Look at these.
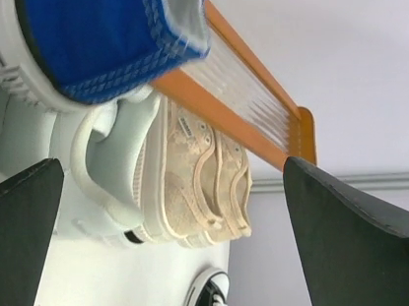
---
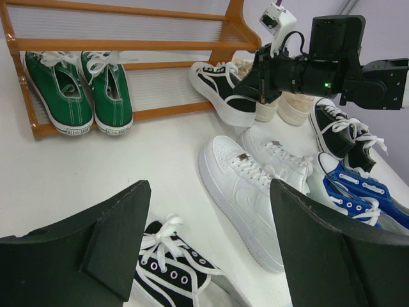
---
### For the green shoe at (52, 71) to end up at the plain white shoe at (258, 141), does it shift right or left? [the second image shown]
right

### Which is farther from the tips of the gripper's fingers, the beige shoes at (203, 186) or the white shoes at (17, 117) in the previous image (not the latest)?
beige shoes

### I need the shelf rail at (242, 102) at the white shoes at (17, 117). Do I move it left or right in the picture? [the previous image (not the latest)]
left

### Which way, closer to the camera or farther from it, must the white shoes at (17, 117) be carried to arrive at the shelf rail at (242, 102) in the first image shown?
farther

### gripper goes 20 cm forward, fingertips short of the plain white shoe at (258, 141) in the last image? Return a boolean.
True

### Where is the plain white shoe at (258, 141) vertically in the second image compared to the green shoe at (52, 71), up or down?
down

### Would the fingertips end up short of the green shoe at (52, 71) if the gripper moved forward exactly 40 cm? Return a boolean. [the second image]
False

